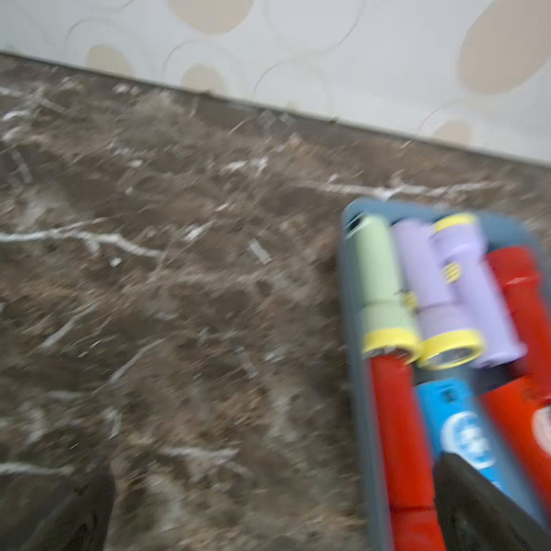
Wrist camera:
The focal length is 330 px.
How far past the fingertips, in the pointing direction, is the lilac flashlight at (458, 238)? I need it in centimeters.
Approx. 20.7 cm.
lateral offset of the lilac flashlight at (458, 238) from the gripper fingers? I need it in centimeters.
16.0 cm to the right to line up with the lilac flashlight at (458, 238).
